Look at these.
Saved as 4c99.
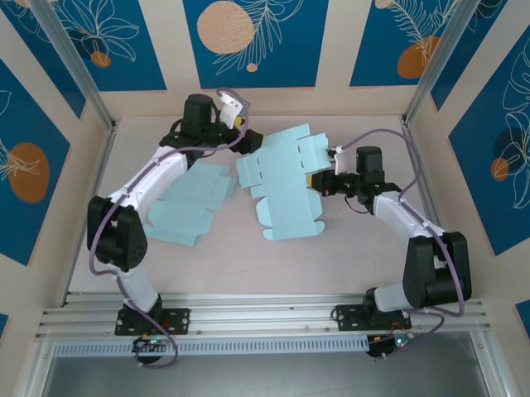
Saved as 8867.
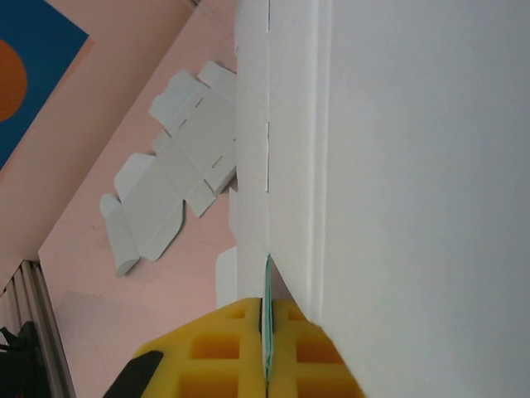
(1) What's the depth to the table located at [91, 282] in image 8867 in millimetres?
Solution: The distance between the lens and the table located at [91, 282] in image 8867 is 497 millimetres.
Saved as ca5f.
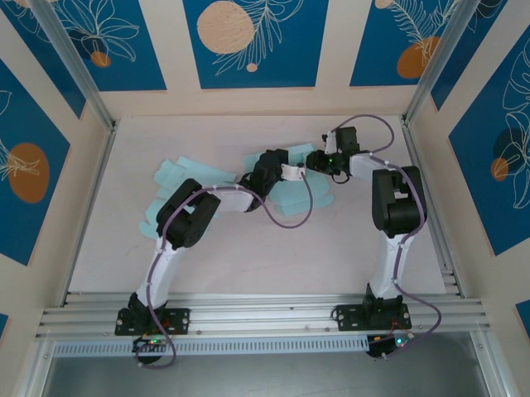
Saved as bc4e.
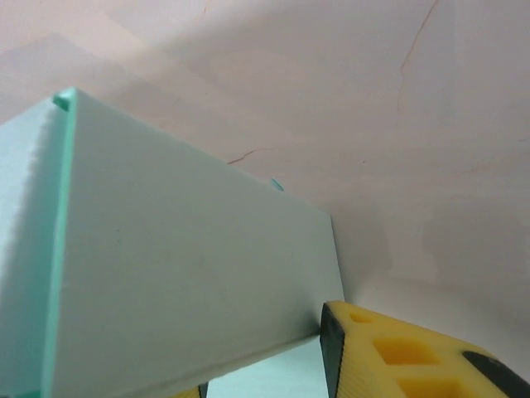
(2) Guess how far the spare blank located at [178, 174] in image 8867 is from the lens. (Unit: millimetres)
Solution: The spare blank located at [178, 174] in image 8867 is at a depth of 472 millimetres.
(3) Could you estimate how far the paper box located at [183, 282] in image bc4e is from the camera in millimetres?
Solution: The paper box located at [183, 282] in image bc4e sits 59 millimetres from the camera.
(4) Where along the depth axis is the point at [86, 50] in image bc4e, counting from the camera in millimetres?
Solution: Measured from the camera, the point at [86, 50] in image bc4e is 229 millimetres away.
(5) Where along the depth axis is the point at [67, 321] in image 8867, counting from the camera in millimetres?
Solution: The point at [67, 321] in image 8867 is at a depth of 492 millimetres.
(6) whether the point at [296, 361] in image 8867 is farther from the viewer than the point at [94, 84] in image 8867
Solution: no
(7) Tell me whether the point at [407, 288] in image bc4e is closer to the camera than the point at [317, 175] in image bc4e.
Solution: yes
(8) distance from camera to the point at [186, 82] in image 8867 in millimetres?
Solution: Looking through the camera, the point at [186, 82] in image 8867 is about 555 millimetres away.
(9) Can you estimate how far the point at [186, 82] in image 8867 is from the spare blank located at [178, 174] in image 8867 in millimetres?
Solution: The spare blank located at [178, 174] in image 8867 and the point at [186, 82] in image 8867 are 183 millimetres apart.
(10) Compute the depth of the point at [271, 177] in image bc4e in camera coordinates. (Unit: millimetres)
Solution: Along the camera's viewing axis, the point at [271, 177] in image bc4e is 141 millimetres out.
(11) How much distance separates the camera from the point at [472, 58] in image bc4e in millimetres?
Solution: From the lens, the point at [472, 58] in image bc4e is about 107 millimetres away.
